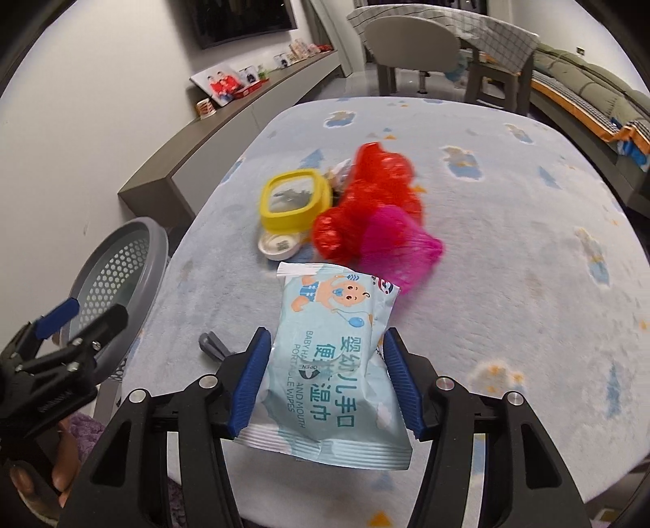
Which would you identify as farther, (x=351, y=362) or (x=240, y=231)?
(x=240, y=231)

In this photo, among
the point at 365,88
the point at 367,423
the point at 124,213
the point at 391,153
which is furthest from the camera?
the point at 365,88

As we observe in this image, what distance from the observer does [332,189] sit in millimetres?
245

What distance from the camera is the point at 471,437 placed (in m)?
0.050

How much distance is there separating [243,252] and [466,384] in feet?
0.746

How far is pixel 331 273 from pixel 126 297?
0.472m

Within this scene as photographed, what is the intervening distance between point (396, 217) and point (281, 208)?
0.110 metres

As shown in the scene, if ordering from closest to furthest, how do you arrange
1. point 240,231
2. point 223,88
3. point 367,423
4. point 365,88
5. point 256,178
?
point 367,423, point 240,231, point 256,178, point 223,88, point 365,88

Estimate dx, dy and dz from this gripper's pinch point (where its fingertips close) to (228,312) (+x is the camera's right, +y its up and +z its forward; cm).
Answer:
(-8.6, 0.6, 7.6)

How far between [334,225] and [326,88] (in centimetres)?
262.6

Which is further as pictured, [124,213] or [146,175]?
[124,213]

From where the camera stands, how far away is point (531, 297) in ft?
0.527

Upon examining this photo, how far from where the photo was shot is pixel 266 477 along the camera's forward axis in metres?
0.127

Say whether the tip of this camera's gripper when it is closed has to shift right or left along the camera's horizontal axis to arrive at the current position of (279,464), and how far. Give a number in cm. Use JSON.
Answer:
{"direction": "left", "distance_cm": 3.3}

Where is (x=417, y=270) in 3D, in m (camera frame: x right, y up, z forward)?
(0.066, 0.005, 0.172)

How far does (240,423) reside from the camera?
2.65 inches

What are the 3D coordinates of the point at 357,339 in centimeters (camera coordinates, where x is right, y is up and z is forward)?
(1.2, -2.4, 9.6)

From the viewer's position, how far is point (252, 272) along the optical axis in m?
0.225

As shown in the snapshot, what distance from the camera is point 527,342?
143mm

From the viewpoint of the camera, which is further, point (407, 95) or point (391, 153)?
point (407, 95)

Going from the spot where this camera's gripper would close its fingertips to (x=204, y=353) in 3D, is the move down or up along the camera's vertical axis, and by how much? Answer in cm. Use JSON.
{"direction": "down", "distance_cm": 2.8}

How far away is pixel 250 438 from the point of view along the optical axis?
8.7cm

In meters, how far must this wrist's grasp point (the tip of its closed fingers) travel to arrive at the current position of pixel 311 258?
0.109

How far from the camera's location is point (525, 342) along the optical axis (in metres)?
0.143

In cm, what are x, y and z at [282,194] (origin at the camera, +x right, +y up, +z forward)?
(-4.2, 8.0, 23.2)

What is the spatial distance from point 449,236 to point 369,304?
0.146 meters

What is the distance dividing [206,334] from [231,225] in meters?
0.139
